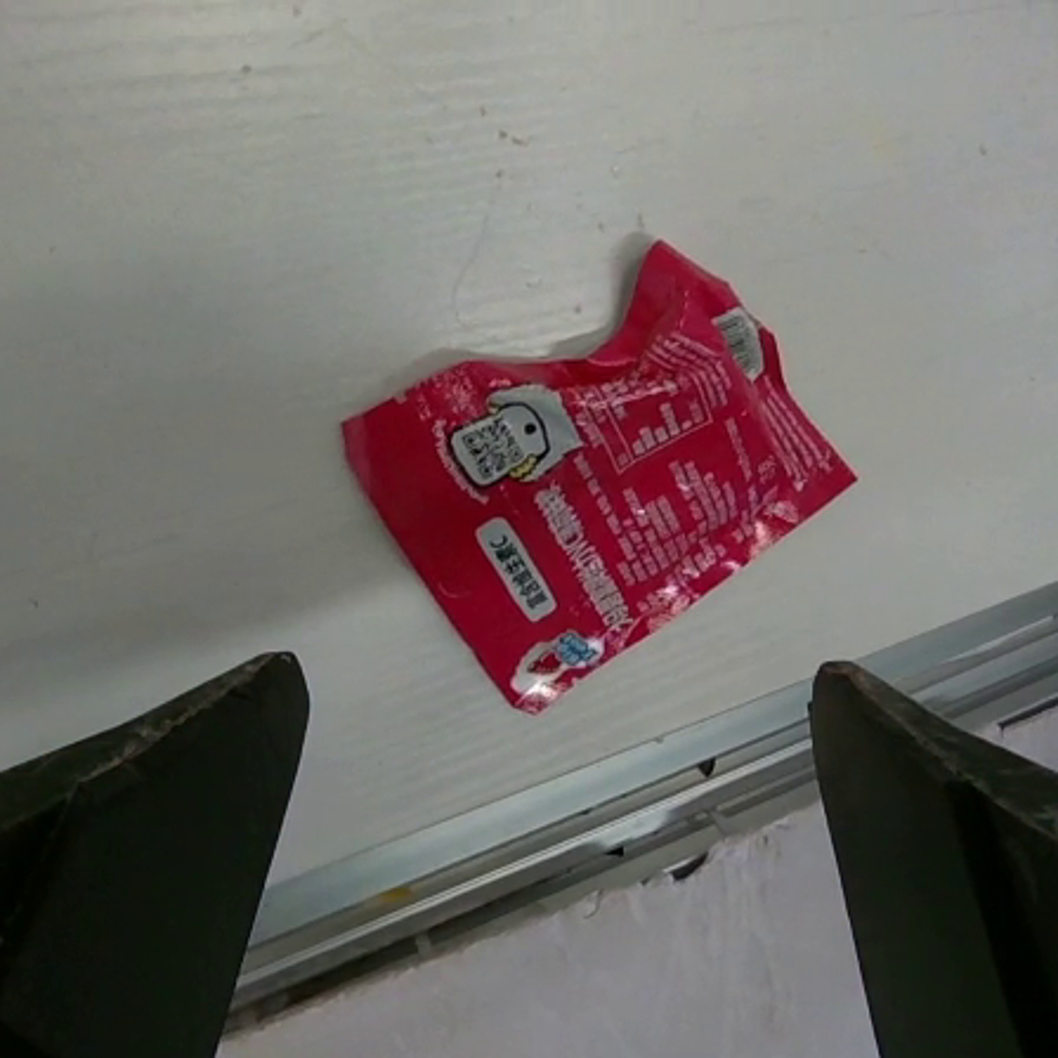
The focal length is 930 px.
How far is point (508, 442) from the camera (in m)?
0.20
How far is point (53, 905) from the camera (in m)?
0.08
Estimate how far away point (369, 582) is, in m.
0.21
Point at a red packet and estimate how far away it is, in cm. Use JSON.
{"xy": [565, 501], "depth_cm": 21.1}
